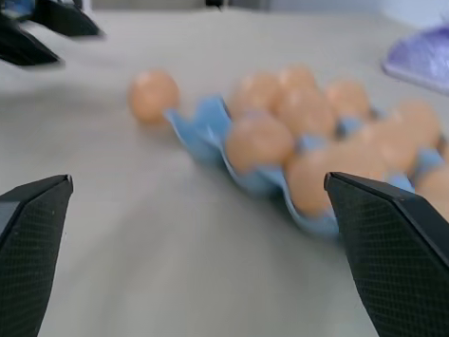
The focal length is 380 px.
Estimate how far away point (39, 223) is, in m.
0.079
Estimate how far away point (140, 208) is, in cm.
22.5
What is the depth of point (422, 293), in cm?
6.4
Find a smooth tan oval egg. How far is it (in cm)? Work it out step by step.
Position in the image: (306, 111)
Endpoints: (277, 113), (334, 113)
Size in pixels = 334 − 277 = 57 px
Real size ≈ 4.0 cm
Depth = focal length × real size ÷ size in pixels = 380 × 4.0 ÷ 57 = 26.7 cm
